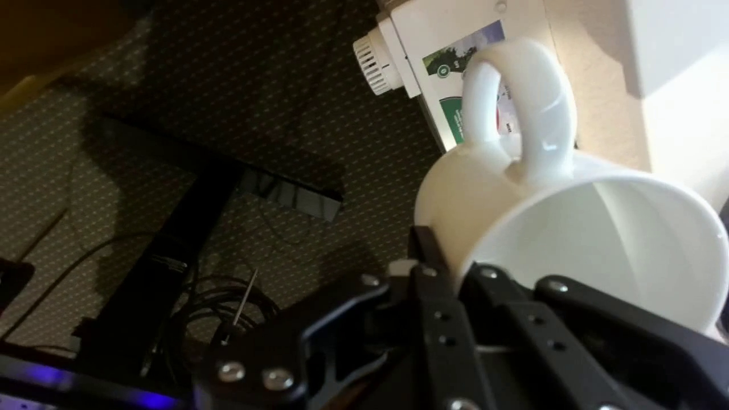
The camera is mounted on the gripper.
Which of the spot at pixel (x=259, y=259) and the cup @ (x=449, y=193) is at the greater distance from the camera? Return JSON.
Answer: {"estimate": "spot at pixel (x=259, y=259)"}
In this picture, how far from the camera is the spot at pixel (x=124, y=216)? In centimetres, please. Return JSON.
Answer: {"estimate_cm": 120.7}
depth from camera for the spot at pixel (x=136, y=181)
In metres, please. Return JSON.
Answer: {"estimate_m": 1.156}
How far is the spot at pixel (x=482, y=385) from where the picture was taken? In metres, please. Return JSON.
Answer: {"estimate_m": 0.074}
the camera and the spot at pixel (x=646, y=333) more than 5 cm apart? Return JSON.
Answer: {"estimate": true}
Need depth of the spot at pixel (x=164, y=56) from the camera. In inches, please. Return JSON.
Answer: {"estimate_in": 39.5}
